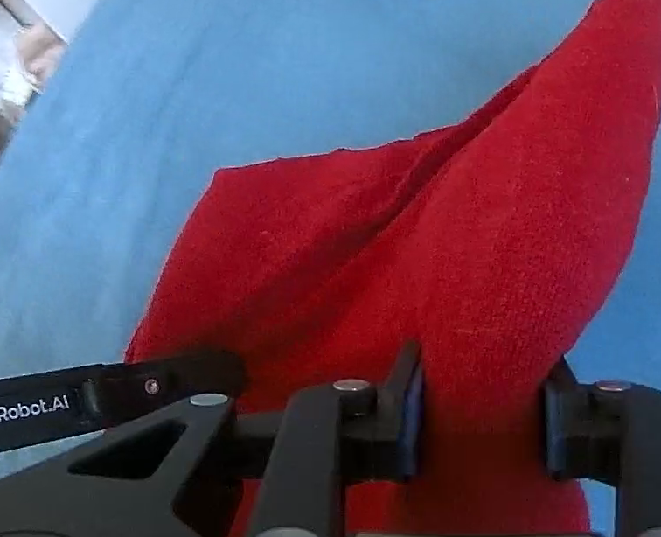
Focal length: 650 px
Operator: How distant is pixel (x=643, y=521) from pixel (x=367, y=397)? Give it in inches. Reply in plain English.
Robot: Pixel (x=367, y=397) and pixel (x=643, y=521) are 2.0 inches apart.
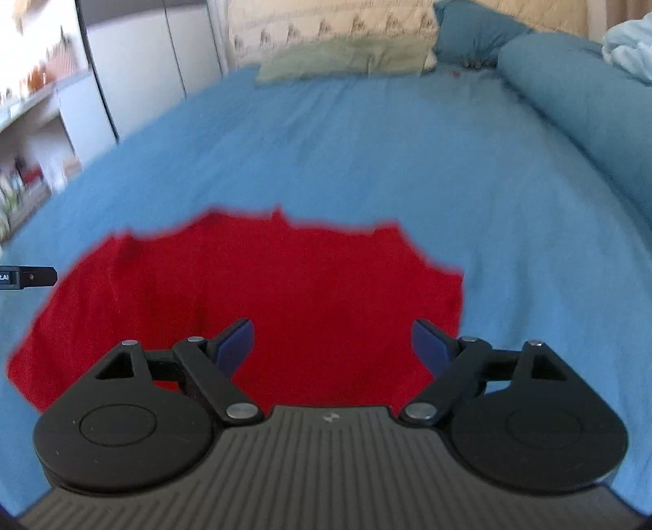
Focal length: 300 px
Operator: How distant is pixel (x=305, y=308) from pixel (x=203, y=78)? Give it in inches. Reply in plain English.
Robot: Pixel (x=203, y=78) and pixel (x=305, y=308) are 63.1 inches apart.
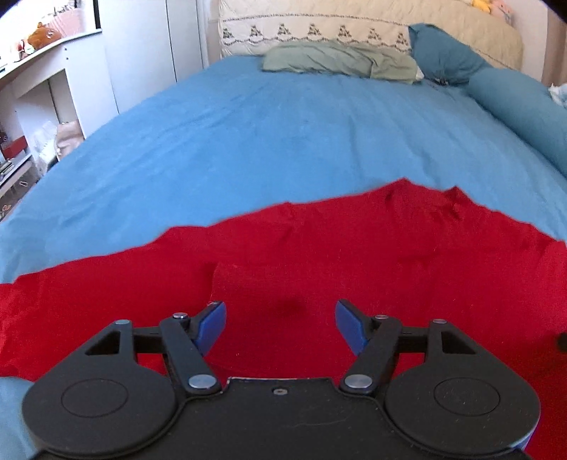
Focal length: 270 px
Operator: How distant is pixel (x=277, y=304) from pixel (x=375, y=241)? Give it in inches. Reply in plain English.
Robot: Pixel (x=375, y=241) and pixel (x=277, y=304) are 4.1 inches apart.
